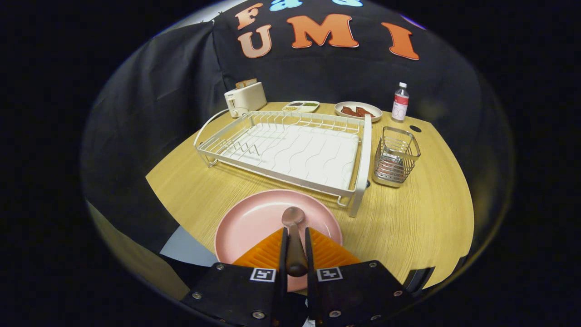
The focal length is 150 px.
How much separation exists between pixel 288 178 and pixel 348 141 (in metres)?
0.230

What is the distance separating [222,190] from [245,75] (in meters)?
0.918

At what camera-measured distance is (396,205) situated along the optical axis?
22.1 centimetres

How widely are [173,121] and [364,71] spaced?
1156mm

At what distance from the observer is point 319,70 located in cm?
58.0

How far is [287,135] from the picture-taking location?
43.5cm

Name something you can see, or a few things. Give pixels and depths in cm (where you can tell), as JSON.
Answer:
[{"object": "basket", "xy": [395, 156]}, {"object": "spoon", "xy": [294, 236]}, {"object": "dish rack", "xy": [290, 152], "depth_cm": 37.1}, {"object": "pink plate", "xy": [254, 222], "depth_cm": 22.8}]

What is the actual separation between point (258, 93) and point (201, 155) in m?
0.488

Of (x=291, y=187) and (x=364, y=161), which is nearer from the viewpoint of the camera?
(x=364, y=161)

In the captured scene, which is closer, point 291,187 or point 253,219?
point 253,219

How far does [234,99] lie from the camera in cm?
54.6

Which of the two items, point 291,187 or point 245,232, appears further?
point 291,187

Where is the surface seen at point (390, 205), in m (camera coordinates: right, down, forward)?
(0.176, 0.075, 0.224)

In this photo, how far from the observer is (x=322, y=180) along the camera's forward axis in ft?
0.954

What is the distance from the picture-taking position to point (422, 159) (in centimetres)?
30.0

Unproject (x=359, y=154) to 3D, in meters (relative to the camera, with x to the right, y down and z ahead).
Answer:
(0.159, -0.041, 0.337)

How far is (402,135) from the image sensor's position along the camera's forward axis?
15.08 inches

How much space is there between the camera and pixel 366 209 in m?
0.228
